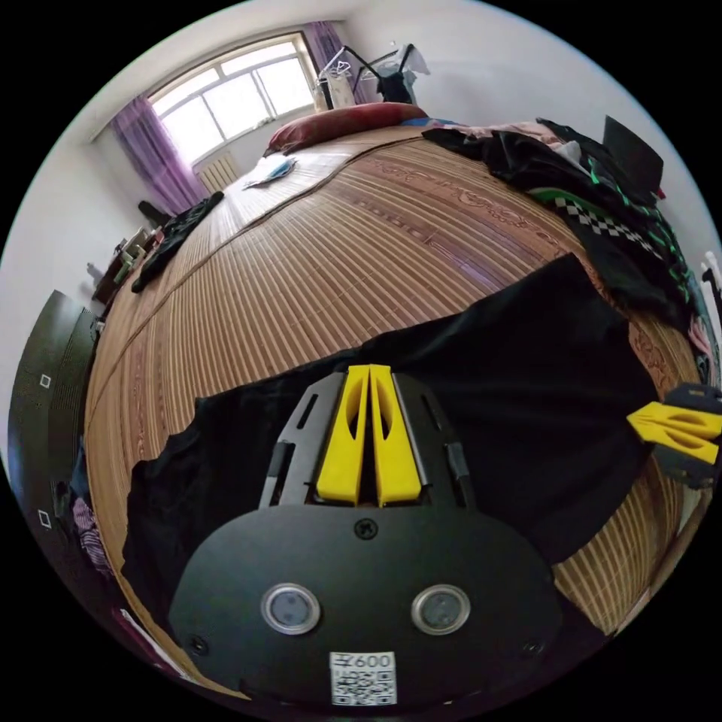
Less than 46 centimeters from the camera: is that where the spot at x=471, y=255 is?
Yes.
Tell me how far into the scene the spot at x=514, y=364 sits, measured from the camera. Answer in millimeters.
152 millimeters from the camera.
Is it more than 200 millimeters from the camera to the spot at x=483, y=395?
No.
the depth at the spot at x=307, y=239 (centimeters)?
It's roughly 28.9 centimeters from the lens.
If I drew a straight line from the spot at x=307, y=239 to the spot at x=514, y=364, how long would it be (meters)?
I'd say 0.321 meters.
